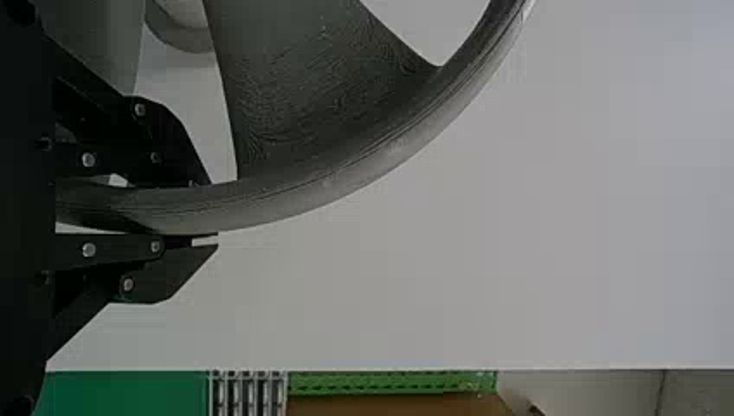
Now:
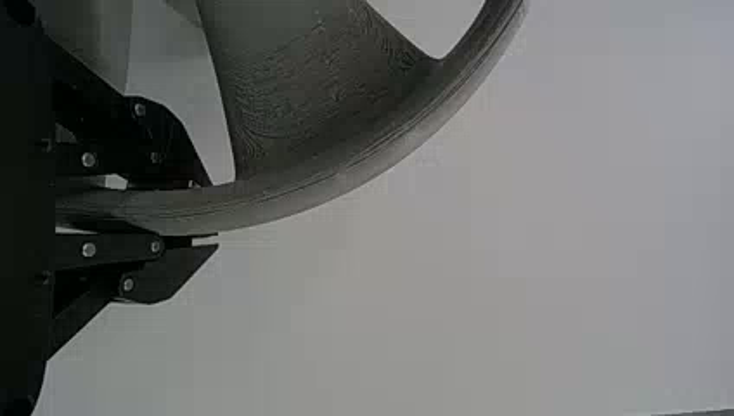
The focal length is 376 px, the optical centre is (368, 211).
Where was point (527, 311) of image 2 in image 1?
[427, 286]
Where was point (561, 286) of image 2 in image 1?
[456, 271]
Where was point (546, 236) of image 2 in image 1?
[449, 233]
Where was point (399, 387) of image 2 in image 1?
[326, 331]
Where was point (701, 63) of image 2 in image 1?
[593, 109]
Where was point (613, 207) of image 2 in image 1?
[505, 215]
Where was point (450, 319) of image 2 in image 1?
[369, 287]
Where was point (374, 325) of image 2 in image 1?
[312, 286]
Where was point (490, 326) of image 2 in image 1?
[399, 295]
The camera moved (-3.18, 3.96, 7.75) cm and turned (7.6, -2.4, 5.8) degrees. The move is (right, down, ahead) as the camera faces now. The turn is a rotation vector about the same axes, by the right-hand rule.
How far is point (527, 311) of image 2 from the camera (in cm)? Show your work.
Same point in image 1: (427, 286)
Lens distortion: small
Corrected for the turn = (427, 286) rotated by (-7.6, 2.4, -5.8) degrees = (456, 333)
Parallax in x = 456 − 527 = -71 px
Pixels from centre = 456 − 368 = 88 px
Depth = (focal length × move right − pixels from centre × move ahead) / parallax = (376 × (-3.18) − 88 × 7.75) / (-71) = (-1195.68 − 682) / (-71) = -1877.68 / (-71) = 26.4 cm
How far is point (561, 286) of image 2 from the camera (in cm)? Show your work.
Same point in image 1: (456, 271)
Lens distortion: small
Corrected for the turn = (456, 271) rotated by (-7.6, 2.4, -5.8) degrees = (484, 314)
Parallax in x = 484 − 561 = -77 px
Pixels from centre = 484 − 368 = 116 px
Depth = (focal length × move right − pixels from centre × move ahead) / parallax = (376 × (-3.18) − 116 × 7.75) / (-77) = (-1195.68 − 899) / (-77) = -2094.68 / (-77) = 27.2 cm
